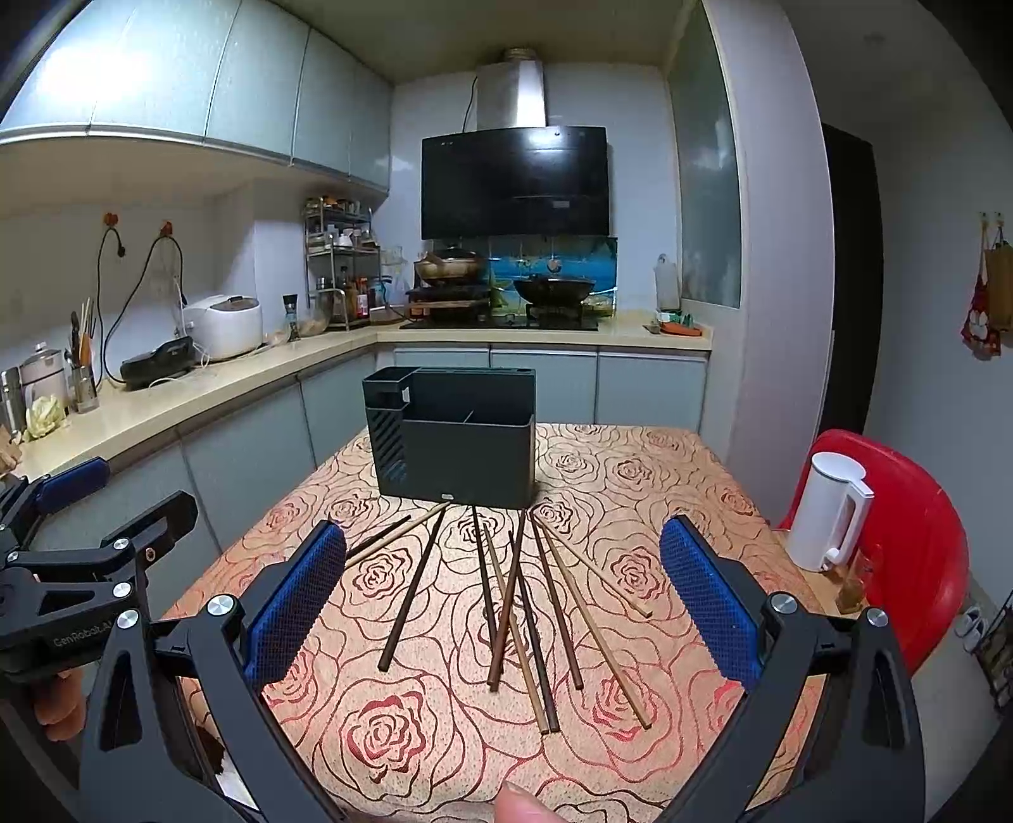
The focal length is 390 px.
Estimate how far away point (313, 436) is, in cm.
107.3
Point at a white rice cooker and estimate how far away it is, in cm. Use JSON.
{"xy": [226, 326], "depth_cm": 99.0}
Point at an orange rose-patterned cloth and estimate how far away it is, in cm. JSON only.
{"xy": [416, 741], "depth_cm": 19.1}
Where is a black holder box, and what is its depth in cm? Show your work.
Position in the image: (448, 432)
Endpoints: (447, 500), (450, 368)
Size in the image = √((450 − 447)² + (500 − 368)²) = 132 px
Real size ≈ 16.9 cm
Distance from the camera = focal length × real size / size in the image = 390 × 16.9 / 132 = 49.9 cm
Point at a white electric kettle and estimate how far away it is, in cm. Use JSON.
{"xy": [817, 515], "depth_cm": 57.0}
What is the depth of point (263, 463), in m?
0.860
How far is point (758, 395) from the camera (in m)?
0.923
